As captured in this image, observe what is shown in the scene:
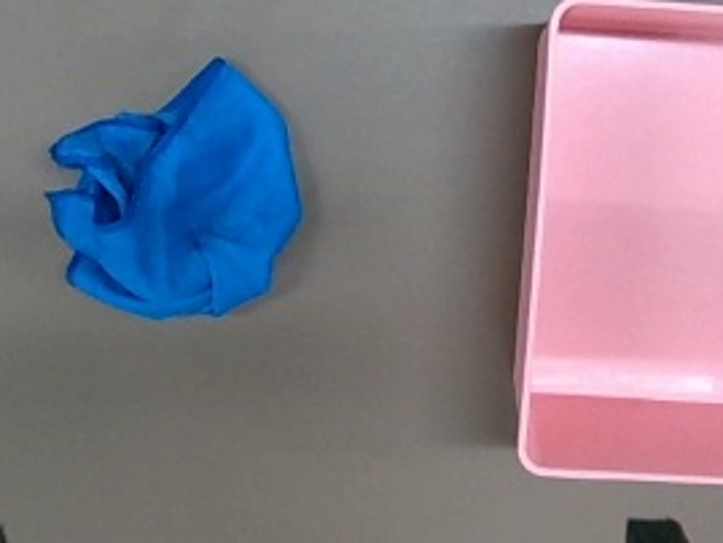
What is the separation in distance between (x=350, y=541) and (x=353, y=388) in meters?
0.098

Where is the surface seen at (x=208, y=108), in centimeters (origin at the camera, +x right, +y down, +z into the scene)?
(-8.6, -9.2, 58.0)

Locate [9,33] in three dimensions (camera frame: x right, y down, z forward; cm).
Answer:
(-20.6, -14.0, 60.3)

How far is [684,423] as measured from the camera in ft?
2.003

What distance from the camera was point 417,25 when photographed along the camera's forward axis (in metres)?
0.592

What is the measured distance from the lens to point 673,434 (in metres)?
0.596

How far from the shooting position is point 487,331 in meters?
0.629

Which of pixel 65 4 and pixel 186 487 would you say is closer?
pixel 65 4

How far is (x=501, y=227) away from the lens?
614 millimetres

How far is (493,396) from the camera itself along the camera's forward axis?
0.637 meters

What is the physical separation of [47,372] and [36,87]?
0.568 feet

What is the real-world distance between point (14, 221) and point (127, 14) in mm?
142

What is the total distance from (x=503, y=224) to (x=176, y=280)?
193mm

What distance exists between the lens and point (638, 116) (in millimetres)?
596

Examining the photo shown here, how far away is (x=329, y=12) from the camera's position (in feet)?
1.944

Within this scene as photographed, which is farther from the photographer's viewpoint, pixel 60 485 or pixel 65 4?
pixel 60 485

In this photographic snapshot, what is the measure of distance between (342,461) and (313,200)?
162mm

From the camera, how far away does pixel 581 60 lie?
0.591 m

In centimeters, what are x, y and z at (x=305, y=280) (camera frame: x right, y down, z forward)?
(-3.3, 0.5, 62.9)

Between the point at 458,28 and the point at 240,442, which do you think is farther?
the point at 240,442

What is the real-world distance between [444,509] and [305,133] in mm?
246
